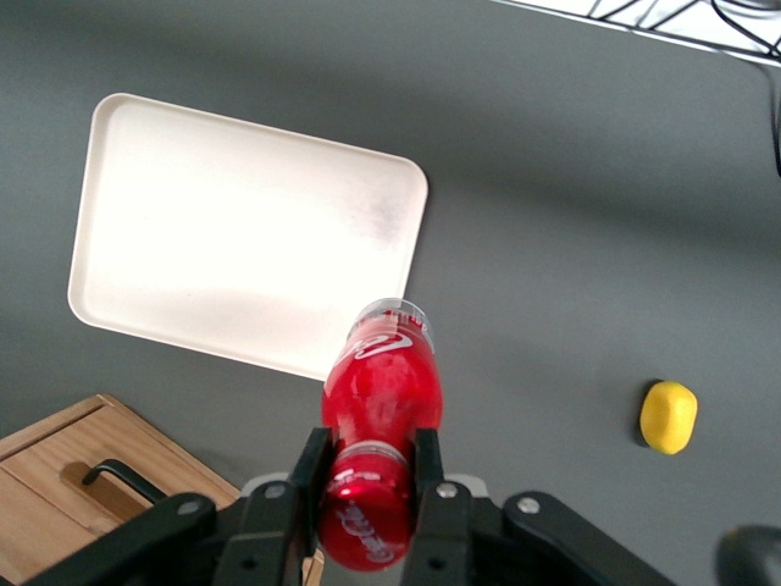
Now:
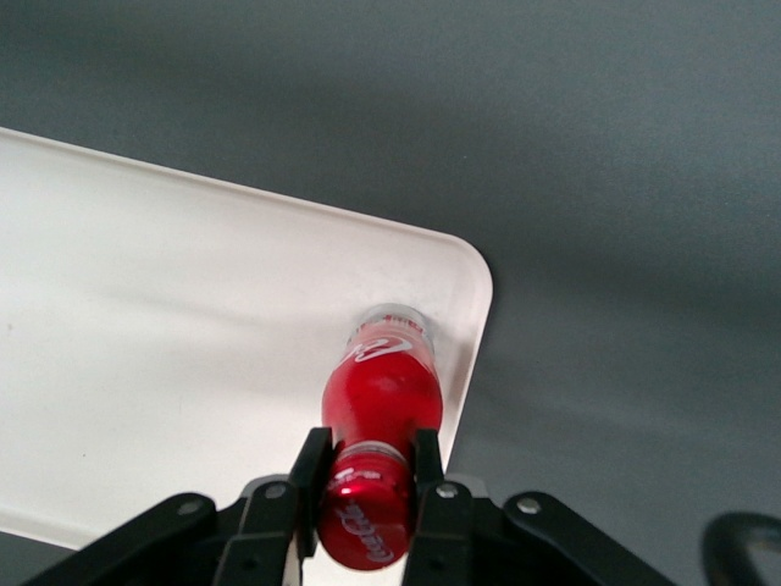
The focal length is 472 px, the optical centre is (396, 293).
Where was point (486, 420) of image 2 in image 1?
[425, 267]
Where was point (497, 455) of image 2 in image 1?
[432, 288]
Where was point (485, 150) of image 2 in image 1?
[422, 111]
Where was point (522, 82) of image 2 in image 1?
[443, 72]
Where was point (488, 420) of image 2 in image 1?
[427, 267]
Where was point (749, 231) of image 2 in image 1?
[571, 156]
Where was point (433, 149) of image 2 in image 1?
[393, 110]
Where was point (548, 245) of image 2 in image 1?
[459, 165]
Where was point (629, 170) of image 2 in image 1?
[503, 121]
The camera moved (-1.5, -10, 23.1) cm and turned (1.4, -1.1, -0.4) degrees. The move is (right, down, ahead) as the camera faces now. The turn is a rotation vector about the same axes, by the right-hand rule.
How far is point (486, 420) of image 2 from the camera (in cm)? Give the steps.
Same point in image 1: (425, 267)
Lens distortion: small
Without the rotation = (425, 267) rotated by (-1.4, 1.1, 0.4) degrees = (434, 279)
Disparity in y = 279 - 420 = -141 px
Pixels from centre = 279 - 293 = -14 px
Depth = (focal length × move down - pixels from centre × move ahead) / disparity = (472 × (-10) - (-14) × 23.1) / (-141) = (-4720 - (-323.4)) / (-141) = -4396.6 / (-141) = 31.2 cm
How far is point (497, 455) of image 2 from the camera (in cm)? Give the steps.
Same point in image 1: (432, 288)
Lens distortion: small
Without the rotation = (432, 288) rotated by (-1.4, 1.1, 0.4) degrees = (441, 300)
Disparity in y = 300 - 455 = -155 px
Pixels from centre = 300 - 293 = 7 px
Depth = (focal length × move down - pixels from centre × move ahead) / disparity = (472 × (-10) - 7 × 23.1) / (-155) = (-4720 - 161.7) / (-155) = -4881.7 / (-155) = 31.5 cm
